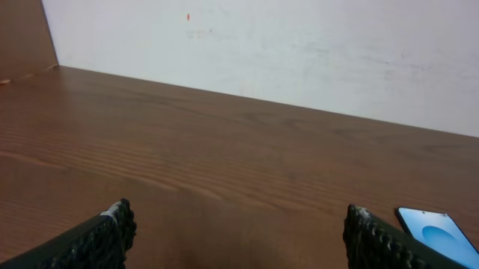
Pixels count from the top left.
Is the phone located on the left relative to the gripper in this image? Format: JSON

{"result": false}

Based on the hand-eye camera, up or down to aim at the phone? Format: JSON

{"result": "down"}

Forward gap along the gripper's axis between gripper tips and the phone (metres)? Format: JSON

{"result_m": 0.159}

